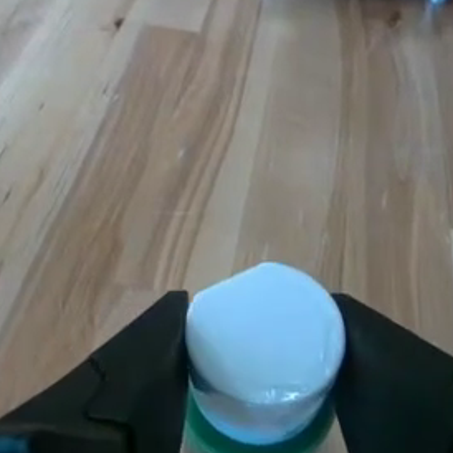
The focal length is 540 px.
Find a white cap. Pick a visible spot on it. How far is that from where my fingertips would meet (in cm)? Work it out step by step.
Where the fingertips would meet: pixel (259, 327), depth ~ 11.0 cm
White cap: pixel (263, 331), depth ~ 8.9 cm
Forward = object depth - fingertip depth = 8.9 - 11.0 = -2.1 cm
Right of the fingertips ~ -0.1 cm
Down from the fingertips ~ -0.3 cm
Straight-line distance = sqrt(forward**2 + right**2 + down**2) = sqrt((-2.1)**2 + (-0.1)**2 + (-0.3)**2) = 2.1 cm
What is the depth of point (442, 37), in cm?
31.3
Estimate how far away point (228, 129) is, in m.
0.260
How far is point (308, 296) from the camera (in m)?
0.092
